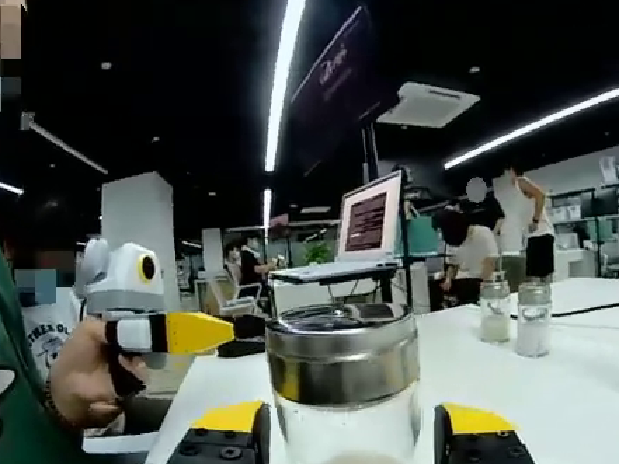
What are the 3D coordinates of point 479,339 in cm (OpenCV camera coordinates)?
(25.0, 15.7, 36.6)

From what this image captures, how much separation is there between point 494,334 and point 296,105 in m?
1.038

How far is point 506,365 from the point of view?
258mm

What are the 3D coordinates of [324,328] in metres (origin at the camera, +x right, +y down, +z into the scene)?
(0.004, 0.028, 0.083)

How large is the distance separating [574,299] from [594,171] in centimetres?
495.3

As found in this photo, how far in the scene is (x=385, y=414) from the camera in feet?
0.245

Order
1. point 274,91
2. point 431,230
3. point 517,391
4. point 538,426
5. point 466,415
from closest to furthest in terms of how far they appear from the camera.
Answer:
point 466,415, point 538,426, point 517,391, point 431,230, point 274,91

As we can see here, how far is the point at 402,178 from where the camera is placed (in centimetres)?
73.4

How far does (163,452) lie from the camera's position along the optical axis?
170mm

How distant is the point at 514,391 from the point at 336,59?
91.0cm

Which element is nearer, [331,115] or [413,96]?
[331,115]

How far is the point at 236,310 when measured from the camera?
253.3 cm

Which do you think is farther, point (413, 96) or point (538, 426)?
point (413, 96)

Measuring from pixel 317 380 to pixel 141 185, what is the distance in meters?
4.807

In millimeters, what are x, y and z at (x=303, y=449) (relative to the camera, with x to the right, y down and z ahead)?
(-4, 70, 78)

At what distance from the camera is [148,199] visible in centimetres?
403.2

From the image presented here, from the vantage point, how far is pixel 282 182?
211.18 inches

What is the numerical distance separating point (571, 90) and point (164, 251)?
5.998 metres

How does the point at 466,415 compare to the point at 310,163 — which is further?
the point at 310,163

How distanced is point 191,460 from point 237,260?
381.4 centimetres

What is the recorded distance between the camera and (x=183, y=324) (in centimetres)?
17.2

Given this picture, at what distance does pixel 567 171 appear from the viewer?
144.57 inches

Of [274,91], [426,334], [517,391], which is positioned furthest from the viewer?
[274,91]
